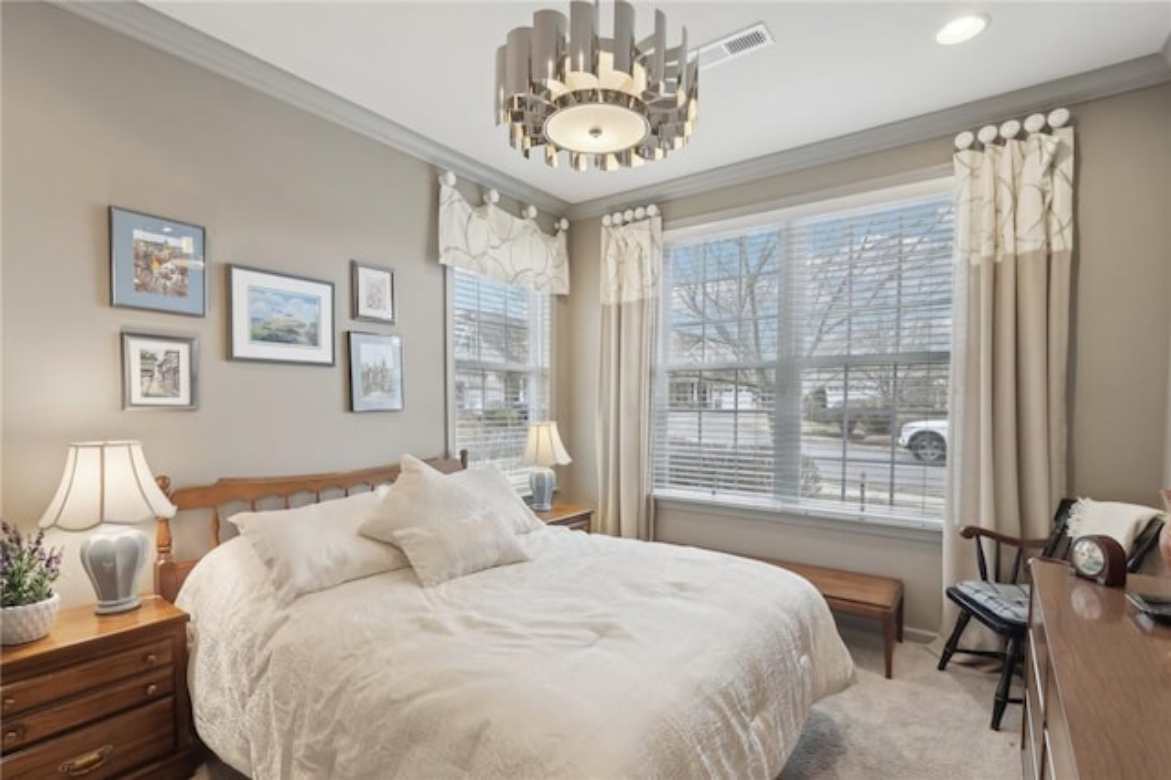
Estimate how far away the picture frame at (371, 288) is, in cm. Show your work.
Edge pixels: (373, 265), (373, 322)
True span ≈ 31.2 cm
Span in the image = 322 - 265 = 57 px
Focal length ≈ 570 px
Distance = focal length × true span / span in the image = 570 × 31.2 / 57 = 312.0 cm
